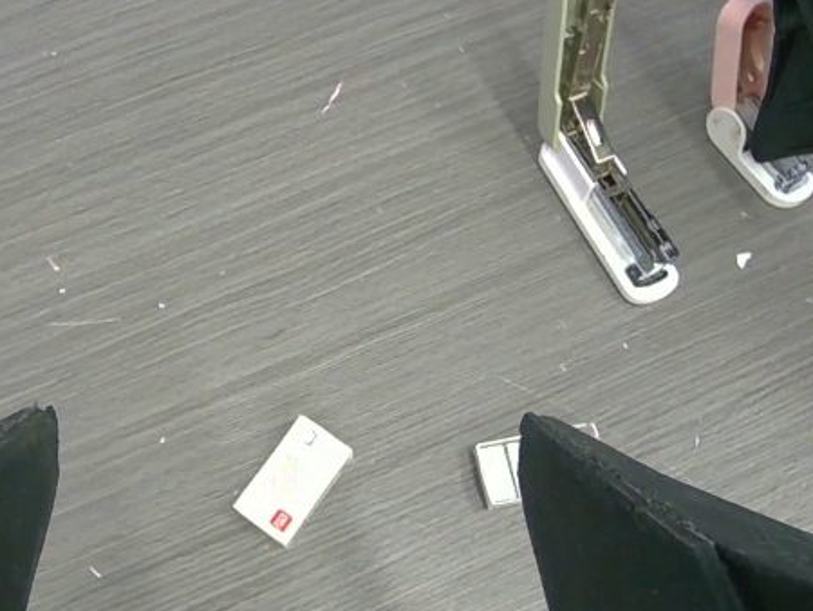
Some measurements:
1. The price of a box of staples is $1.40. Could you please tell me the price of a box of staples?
A box of staples costs $1.40.
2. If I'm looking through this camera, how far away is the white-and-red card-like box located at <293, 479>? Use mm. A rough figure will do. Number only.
364
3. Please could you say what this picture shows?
It shows a grey, wood-grained surface with an open stapler, a small white box and a few other items, seen between dark gripper fingers.
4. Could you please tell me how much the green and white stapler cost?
Sorry, the photo can't show that.
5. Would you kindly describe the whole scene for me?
A grey, wood-grained surface is scattered with small white scraps. An opened green and white stapler stands near the top, with a partly hidden pink and white object at the upper right. Towards the bottom are a small white box with a red mark and another small, pale item partly covered by one of the dark gripper fingers.
